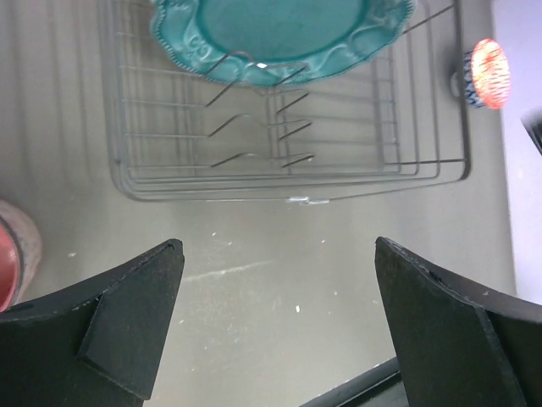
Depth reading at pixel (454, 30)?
23.7 inches

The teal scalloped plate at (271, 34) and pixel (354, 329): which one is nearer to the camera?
the teal scalloped plate at (271, 34)

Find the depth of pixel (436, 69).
22.3 inches

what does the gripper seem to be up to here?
it looks like it's loading or unloading dishes at a wire rack.

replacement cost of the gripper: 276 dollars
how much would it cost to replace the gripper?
replacing the gripper would cost 276 dollars.

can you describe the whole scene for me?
two dark gripper fingers reach in from the bottom over a grey surface with some marks and specks on it. a wire rack near the top has a teal plate with a decorative edge lying on it. there's a reddish round item partly cut off at the left and a small red patterned one near the top right.

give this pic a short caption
gripper over a wire dish rack

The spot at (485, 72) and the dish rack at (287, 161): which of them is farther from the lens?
the spot at (485, 72)

